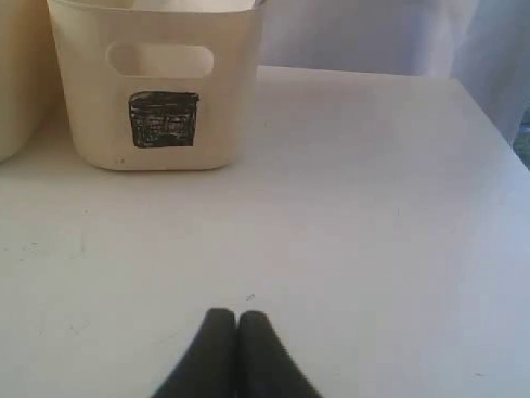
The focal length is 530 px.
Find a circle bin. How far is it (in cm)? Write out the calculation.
Location: (142, 115)
Opposite edges: (60, 67), (256, 67)
Span in pixels = 256 − 60 = 196 px
True span ≈ 16.0 cm
Depth = focal length × true span ÷ span in pixels = 530 × 16.0 ÷ 196 = 43.3 cm
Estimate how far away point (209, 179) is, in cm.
48.5
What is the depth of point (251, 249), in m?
0.404
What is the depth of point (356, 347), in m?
0.335
